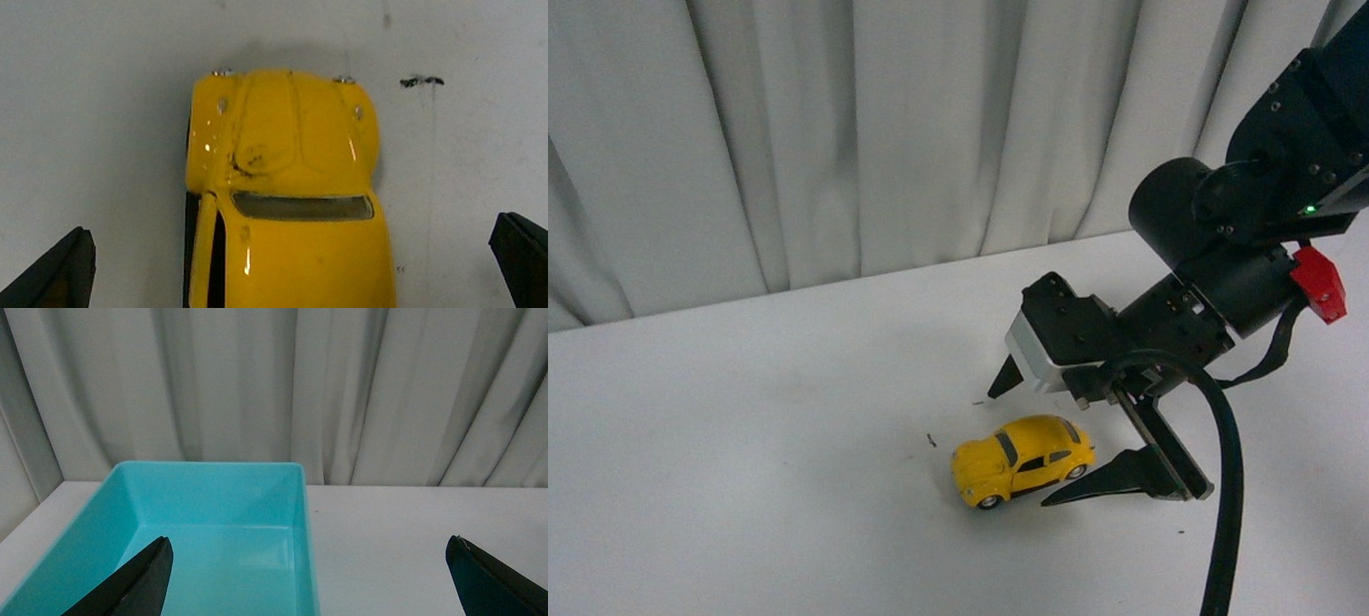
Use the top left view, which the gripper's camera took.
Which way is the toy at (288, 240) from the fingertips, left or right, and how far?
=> right by 0.003 meters
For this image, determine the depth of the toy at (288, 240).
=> roughly 0.096 meters
